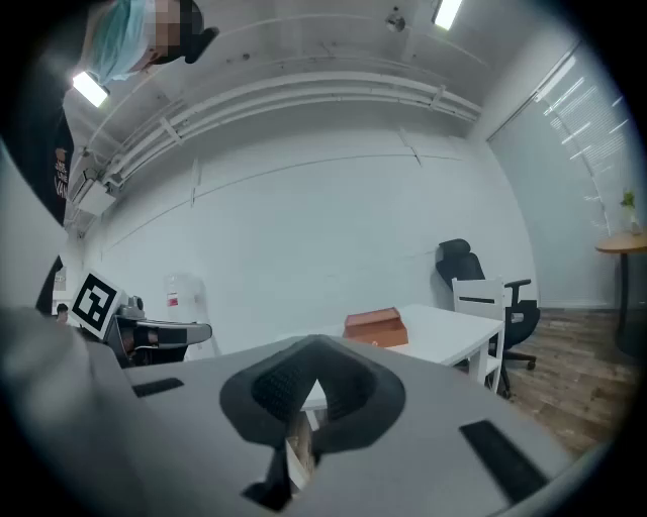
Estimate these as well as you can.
Of the two, the box at 376,327 and the spot at 439,167, the one nearest the camera is the box at 376,327.
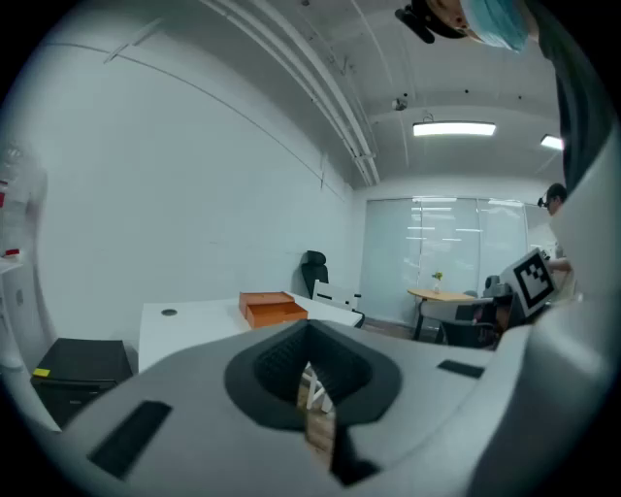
Of the two, the box at 271,309 and the spot at 343,149, the one nearest the camera is the box at 271,309.
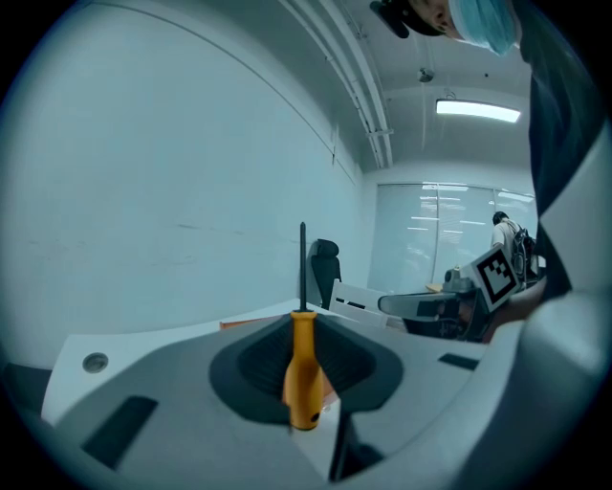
Of the two, the spot at 405,134 and the spot at 235,126, the one nearest the camera is the spot at 235,126.
